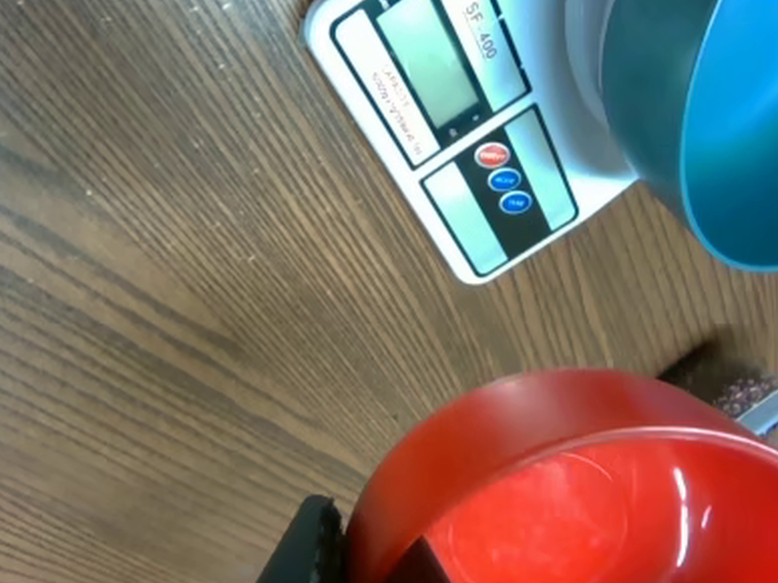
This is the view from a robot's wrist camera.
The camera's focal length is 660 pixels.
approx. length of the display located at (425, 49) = 1.9 in
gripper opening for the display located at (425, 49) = 0.8 in
